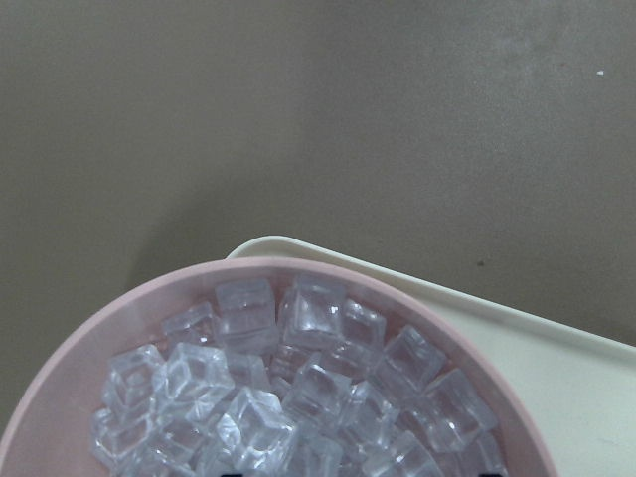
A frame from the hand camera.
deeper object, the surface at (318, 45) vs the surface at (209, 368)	The surface at (318, 45).
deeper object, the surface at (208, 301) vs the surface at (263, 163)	The surface at (263, 163).
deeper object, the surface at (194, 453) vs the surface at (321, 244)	The surface at (321, 244).
